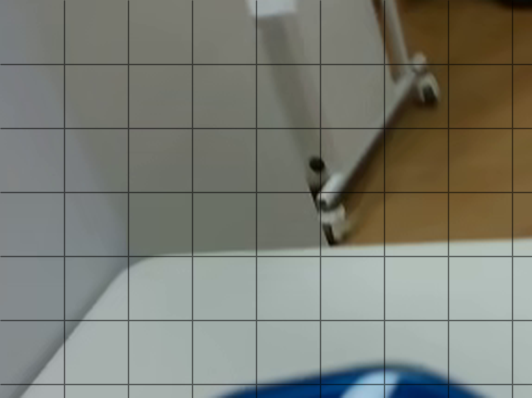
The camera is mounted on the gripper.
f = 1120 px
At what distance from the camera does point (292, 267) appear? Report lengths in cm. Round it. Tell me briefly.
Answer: Its depth is about 76 cm.
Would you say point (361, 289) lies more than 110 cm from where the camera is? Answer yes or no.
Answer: no
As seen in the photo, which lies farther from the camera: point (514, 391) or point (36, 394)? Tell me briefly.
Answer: Point (36, 394) is further away.
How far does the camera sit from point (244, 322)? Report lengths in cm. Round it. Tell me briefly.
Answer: Roughly 71 cm.
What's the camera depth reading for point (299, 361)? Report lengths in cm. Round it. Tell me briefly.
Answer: 66 cm, roughly.
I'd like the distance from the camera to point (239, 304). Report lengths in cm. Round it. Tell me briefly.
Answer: I'd say 74 cm.
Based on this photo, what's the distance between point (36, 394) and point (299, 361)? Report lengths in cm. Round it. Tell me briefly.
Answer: It's about 17 cm.
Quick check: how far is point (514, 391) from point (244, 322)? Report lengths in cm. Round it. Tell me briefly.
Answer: approx 20 cm
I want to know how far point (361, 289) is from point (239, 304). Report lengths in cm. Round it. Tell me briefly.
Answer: Around 8 cm, point to point.
